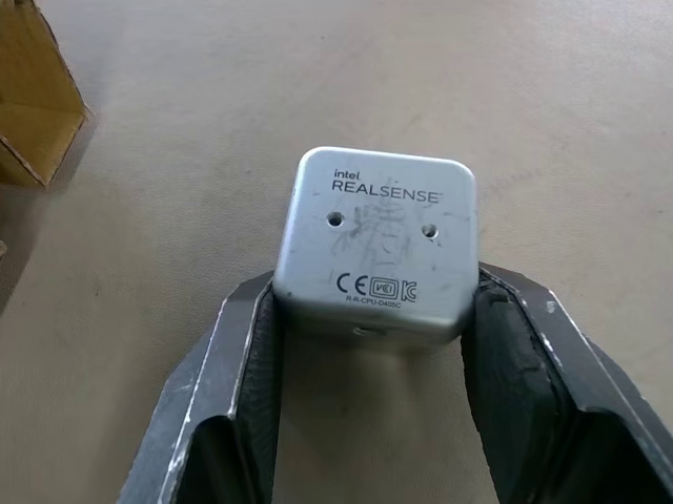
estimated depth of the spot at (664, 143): 0.143 m
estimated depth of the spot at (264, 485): 0.066 m
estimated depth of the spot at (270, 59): 0.154 m
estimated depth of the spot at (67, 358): 0.097 m
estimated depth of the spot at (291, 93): 0.147 m
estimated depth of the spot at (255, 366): 0.065 m
